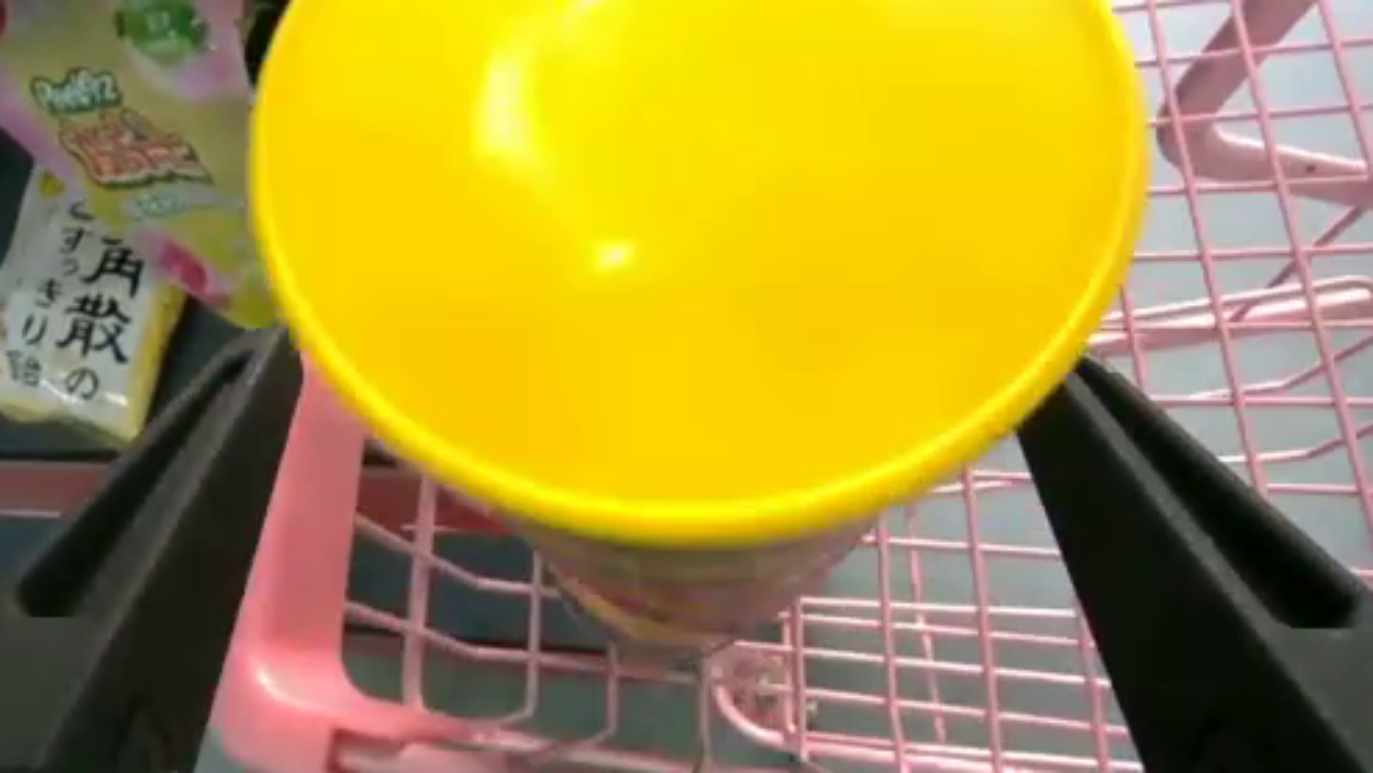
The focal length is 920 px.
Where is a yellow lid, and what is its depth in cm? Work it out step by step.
Position in the image: (693, 190)
Edges: (254, 212), (1143, 212)
Size in the image = 1143 − 254 = 889 px
Real size ≈ 6.4 cm
Depth = focal length × real size ÷ size in the image = 920 × 6.4 ÷ 889 = 6.6 cm
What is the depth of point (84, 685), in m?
0.07
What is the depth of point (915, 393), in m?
0.06
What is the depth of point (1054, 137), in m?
0.07
